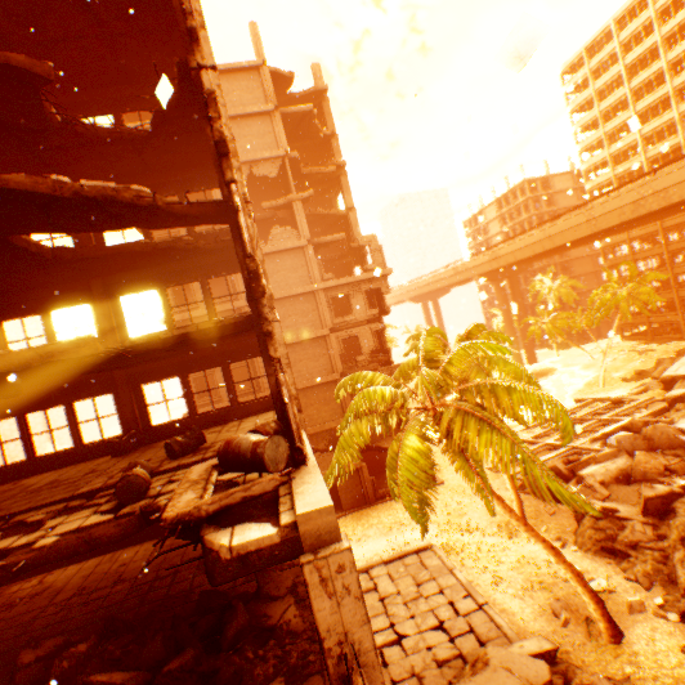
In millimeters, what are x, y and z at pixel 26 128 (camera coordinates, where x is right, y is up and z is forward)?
(-7615, 5173, 9977)

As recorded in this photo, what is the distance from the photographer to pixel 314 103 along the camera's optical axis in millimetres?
33513

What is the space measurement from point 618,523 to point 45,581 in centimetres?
2116

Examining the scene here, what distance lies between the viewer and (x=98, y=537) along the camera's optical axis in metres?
6.76

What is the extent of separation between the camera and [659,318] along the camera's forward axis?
182 ft

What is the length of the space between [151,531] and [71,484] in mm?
4492

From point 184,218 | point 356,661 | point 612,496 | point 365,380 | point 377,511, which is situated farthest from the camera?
point 377,511

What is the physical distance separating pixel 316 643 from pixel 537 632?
11254 mm

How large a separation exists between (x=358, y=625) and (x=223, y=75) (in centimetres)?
3221

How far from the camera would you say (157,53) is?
12583 millimetres

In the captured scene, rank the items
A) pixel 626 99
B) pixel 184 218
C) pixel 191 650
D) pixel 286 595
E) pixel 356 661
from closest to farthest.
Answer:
pixel 356 661 < pixel 191 650 < pixel 286 595 < pixel 184 218 < pixel 626 99

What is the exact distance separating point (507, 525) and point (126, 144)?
923 inches

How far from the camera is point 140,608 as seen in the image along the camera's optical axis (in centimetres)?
952

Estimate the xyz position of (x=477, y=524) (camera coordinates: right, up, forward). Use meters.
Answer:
(7.44, -10.06, 22.80)

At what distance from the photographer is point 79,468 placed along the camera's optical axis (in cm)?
1230

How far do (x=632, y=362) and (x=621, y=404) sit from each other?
72.0 feet

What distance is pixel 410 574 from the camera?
61.6 ft

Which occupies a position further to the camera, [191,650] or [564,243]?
[564,243]

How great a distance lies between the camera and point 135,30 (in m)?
11.6

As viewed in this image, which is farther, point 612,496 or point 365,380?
point 612,496

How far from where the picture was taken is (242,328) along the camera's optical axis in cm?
960

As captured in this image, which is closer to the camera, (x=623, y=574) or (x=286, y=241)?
(x=623, y=574)

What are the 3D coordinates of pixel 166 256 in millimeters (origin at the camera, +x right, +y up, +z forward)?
(-5517, 2699, 12970)
